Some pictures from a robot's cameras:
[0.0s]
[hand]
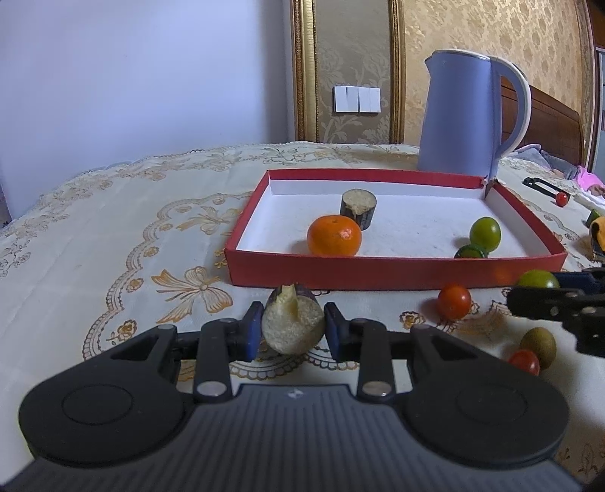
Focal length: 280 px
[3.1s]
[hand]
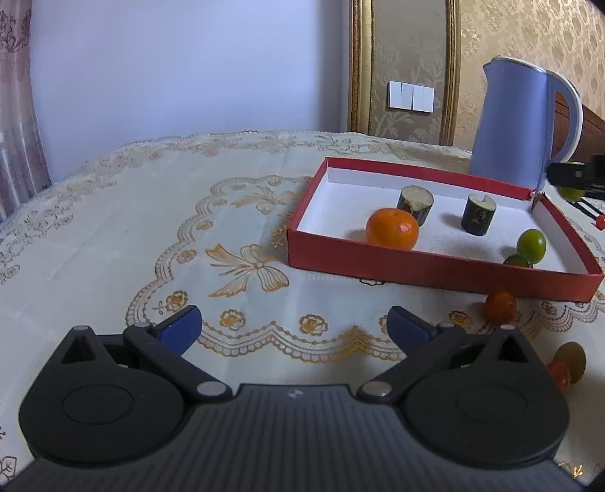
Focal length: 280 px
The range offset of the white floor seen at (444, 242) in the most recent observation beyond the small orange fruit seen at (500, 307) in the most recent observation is 95 mm.
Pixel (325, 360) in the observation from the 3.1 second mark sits 152 mm from the camera.
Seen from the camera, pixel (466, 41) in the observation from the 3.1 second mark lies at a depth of 714 mm.
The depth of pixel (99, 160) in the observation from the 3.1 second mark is 535 mm.
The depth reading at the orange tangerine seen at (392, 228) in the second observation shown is 215 mm.
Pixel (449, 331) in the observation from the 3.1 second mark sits 81 mm from the camera.
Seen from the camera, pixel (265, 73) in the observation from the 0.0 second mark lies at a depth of 818 mm.
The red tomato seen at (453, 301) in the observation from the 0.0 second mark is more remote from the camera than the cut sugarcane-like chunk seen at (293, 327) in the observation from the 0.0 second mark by 37 mm.
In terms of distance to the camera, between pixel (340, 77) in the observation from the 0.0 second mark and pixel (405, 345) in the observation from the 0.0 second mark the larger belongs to pixel (340, 77) in the observation from the 0.0 second mark.
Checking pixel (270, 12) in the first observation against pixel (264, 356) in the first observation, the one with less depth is pixel (264, 356) in the first observation.
